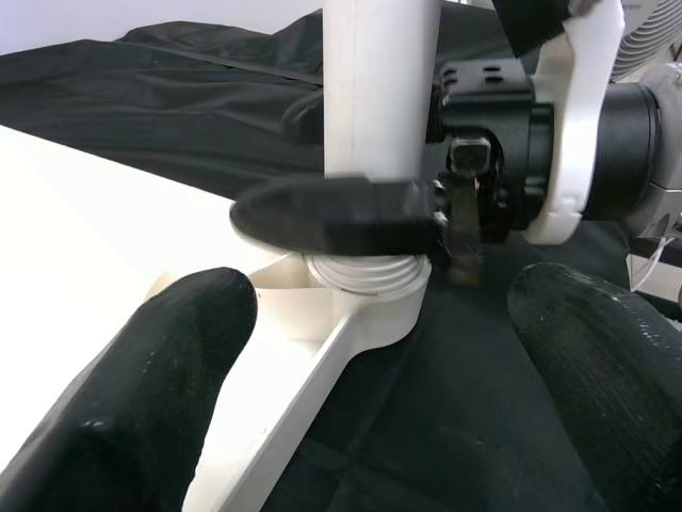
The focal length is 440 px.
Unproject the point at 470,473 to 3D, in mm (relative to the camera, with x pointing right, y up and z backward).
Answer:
(51, -89, -176)

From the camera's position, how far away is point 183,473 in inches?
2.66

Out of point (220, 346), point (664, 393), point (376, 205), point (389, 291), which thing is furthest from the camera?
point (389, 291)

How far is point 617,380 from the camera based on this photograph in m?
0.067

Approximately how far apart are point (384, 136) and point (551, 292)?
0.238 ft

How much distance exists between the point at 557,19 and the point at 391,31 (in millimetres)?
43

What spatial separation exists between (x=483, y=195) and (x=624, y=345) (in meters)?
0.075

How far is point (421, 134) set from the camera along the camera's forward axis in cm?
13.7

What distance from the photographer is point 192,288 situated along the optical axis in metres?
0.081

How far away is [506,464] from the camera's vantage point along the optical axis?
178 millimetres

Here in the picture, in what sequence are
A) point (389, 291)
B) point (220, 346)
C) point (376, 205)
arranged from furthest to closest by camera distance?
1. point (389, 291)
2. point (376, 205)
3. point (220, 346)

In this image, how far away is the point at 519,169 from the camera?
128 millimetres

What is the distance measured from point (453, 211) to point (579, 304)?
4.8cm

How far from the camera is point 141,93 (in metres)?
0.460

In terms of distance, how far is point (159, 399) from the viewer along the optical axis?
0.201 feet

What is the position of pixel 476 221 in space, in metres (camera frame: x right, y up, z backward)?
(0.035, 0.009, -0.117)

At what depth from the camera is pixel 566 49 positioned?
10.9cm

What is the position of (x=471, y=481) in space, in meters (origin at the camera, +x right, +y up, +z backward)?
(0.051, -0.091, -0.174)

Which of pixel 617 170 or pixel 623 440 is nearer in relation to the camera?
pixel 623 440

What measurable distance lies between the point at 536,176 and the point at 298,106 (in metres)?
0.126

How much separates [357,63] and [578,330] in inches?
3.73

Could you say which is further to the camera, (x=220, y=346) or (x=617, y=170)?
(x=617, y=170)
